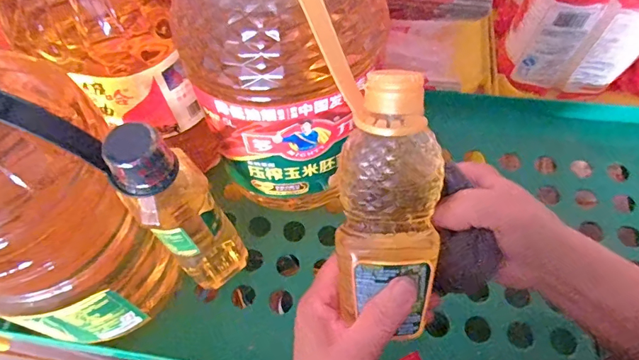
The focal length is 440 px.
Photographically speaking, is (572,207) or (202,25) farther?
(572,207)

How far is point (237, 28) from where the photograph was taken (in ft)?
0.96

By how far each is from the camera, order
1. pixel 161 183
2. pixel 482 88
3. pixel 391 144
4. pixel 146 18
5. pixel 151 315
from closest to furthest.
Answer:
1. pixel 391 144
2. pixel 161 183
3. pixel 146 18
4. pixel 151 315
5. pixel 482 88

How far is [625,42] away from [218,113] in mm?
444

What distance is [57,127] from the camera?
0.872 ft

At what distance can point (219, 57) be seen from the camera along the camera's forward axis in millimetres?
304

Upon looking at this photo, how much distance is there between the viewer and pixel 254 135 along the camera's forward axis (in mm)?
355

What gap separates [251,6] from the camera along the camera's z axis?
0.28 m

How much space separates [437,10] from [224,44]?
0.26 metres

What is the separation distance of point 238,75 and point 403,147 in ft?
0.42

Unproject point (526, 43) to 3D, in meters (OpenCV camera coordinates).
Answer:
(0.246, -0.162, 0.526)

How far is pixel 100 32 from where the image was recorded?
0.34 meters

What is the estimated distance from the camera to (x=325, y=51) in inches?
10.79

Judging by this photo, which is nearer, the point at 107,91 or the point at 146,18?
the point at 146,18

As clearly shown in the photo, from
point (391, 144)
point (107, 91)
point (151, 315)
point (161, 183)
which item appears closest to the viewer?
point (391, 144)

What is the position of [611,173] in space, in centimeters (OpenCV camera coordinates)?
(34.9, -0.8, 53.2)

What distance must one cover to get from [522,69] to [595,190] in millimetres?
169

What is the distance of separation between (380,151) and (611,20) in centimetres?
37.2

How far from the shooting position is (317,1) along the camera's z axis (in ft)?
0.91

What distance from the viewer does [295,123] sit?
34.3cm

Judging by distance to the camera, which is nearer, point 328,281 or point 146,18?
point 328,281

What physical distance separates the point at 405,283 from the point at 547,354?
0.25 m

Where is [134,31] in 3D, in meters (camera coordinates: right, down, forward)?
(-0.144, -0.116, 0.347)
